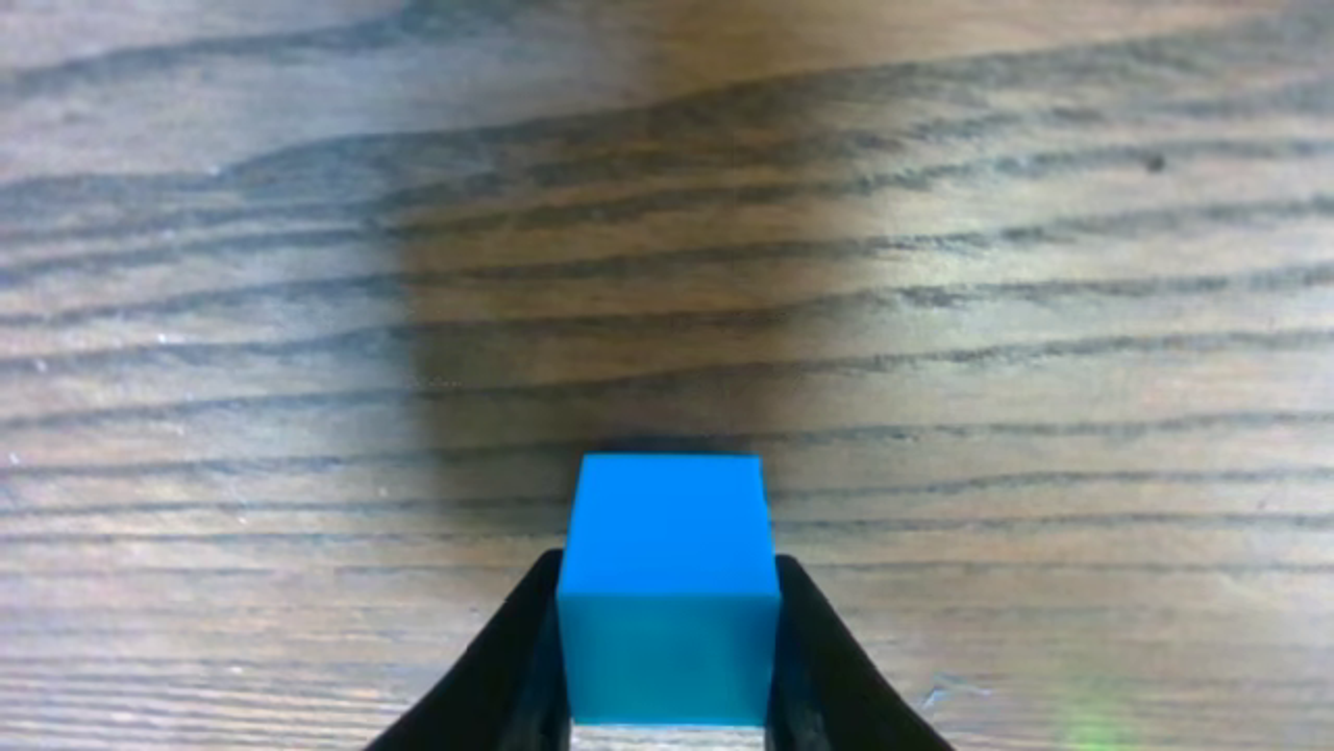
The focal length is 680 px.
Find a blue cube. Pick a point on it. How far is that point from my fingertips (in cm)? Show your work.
Where the fingertips would meet: at (665, 592), depth ≈ 9.9 cm
Blue cube: at (670, 574), depth ≈ 7.9 cm
Ahead = object depth − fingertip depth = 7.9 − 9.9 = -2.0 cm
Right of the fingertips ≈ 0.0 cm
Down from the fingertips ≈ -0.8 cm
Total distance = √(ahead² + right² + down²) = √((-2.0)² + 0.0² + (-0.8)²) = 2.2 cm
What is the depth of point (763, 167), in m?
0.078
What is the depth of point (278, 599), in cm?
11.9
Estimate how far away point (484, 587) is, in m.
0.115
